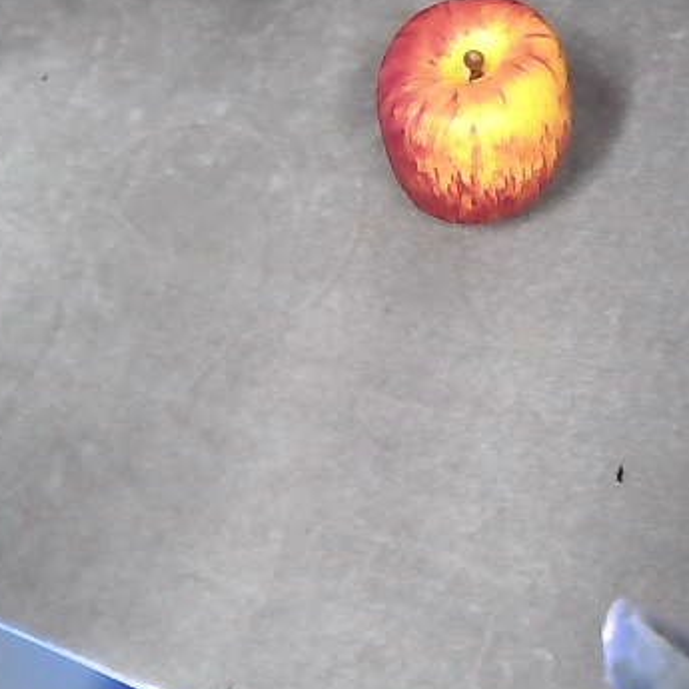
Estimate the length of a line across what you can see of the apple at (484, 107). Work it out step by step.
Physical span ~ 6.7 cm
Edge pixels: (378, 123), (572, 95)
Span in the image = sqrt((572 - 378)**2 + (123 - 95)**2) = 196 px
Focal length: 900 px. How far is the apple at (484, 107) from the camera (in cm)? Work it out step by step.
Distance = focal length * physical span / span in the image = 900 * 6.7 / 196 = 30.8 cm
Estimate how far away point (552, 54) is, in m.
0.31
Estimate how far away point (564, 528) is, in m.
0.32
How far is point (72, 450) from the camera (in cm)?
38.6
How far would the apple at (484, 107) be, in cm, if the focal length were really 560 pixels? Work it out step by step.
Distance = focal length * physical span / span in the image = 560 * 6.7 / 196 = 19.1 cm
